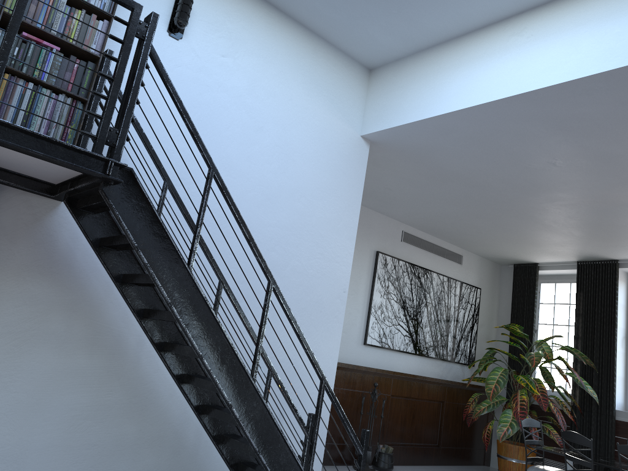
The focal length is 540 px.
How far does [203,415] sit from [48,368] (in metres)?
0.99

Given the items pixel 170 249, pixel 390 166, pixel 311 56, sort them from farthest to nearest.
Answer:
pixel 390 166 → pixel 311 56 → pixel 170 249

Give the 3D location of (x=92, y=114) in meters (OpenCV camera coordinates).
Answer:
(-1.05, -0.47, 2.58)

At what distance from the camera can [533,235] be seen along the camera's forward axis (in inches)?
293

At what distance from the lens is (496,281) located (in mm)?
9473

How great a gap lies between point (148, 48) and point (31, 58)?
78 centimetres

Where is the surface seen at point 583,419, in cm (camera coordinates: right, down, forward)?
(383, 293, 773)

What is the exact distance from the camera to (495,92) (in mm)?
4097

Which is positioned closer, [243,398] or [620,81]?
[243,398]

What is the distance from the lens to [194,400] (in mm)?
3488

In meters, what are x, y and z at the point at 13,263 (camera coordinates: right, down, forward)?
(-1.73, 0.29, 3.13)

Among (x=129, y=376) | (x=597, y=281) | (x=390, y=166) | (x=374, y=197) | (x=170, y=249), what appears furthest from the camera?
(x=597, y=281)

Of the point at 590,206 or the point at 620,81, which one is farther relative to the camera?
the point at 590,206

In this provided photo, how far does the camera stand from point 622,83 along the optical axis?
359 cm

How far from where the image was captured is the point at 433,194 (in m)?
6.45

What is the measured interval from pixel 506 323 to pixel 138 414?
285 inches

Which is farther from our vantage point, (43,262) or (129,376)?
(129,376)

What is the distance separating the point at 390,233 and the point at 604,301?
332cm

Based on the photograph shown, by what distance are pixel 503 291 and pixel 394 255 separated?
285cm

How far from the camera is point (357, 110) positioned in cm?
513

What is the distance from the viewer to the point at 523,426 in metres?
6.39

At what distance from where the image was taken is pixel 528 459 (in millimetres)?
6292

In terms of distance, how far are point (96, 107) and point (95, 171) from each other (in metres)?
0.85
